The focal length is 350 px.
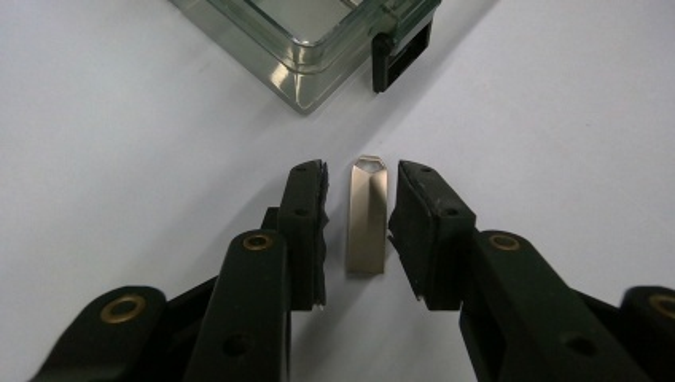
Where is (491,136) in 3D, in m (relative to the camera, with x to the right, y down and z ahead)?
(0.056, -0.020, 0.126)

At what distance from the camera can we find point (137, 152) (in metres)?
0.112

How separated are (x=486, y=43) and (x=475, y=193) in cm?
6.2

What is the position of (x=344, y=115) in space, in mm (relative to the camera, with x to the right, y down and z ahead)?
(2, -27, 122)

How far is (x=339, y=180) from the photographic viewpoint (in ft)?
0.380

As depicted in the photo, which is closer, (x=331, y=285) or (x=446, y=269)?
(x=446, y=269)

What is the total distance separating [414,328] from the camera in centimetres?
10.7

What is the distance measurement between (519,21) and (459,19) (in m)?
0.026

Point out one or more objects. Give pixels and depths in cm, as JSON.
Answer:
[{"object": "small silver metal USB stick", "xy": [366, 215], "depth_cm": 10.0}]

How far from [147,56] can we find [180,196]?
0.053 m

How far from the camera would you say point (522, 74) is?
133mm

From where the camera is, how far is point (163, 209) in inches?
4.25

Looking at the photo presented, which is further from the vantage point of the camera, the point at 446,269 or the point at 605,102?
the point at 605,102

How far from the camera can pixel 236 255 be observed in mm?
62

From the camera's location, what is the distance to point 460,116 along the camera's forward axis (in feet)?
0.414

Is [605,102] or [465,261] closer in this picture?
[465,261]

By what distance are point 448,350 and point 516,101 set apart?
0.093 metres

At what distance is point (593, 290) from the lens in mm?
116
